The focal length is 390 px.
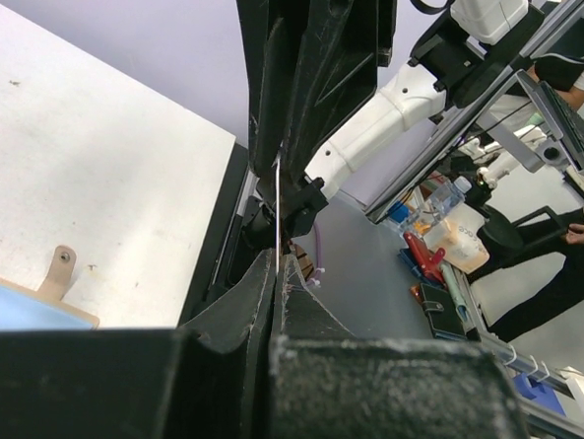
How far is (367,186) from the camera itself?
34.06 inches

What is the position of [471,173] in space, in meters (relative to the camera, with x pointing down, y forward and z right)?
(-0.167, 1.392, 0.648)

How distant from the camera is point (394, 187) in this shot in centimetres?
83.0

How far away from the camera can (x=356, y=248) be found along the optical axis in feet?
2.44

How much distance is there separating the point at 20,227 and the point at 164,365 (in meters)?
0.45

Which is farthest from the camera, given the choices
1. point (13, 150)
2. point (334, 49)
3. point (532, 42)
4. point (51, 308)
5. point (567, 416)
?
point (567, 416)

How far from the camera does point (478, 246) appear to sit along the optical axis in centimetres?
90.5

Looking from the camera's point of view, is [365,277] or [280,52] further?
[365,277]

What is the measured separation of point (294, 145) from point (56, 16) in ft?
2.37

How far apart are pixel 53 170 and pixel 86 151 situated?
6.1 centimetres

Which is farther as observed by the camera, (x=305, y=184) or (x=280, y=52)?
(x=305, y=184)

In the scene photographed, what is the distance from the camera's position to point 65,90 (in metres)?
0.57

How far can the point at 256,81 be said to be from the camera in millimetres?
178

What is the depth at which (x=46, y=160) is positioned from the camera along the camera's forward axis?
18.47 inches

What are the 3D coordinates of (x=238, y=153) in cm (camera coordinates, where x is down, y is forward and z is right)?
(-12.5, 73.4, -10.0)

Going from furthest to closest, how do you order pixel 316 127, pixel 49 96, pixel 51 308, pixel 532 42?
pixel 532 42, pixel 49 96, pixel 51 308, pixel 316 127

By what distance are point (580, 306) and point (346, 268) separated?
2061 millimetres

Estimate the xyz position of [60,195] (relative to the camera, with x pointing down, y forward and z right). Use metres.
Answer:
(-0.028, 0.447, -0.269)

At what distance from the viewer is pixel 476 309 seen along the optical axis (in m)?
0.83

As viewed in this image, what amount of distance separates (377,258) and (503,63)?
414 mm

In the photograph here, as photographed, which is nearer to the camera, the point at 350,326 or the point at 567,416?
the point at 350,326

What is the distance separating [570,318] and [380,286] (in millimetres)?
1979

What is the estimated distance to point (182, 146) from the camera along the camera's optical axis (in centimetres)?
64.4
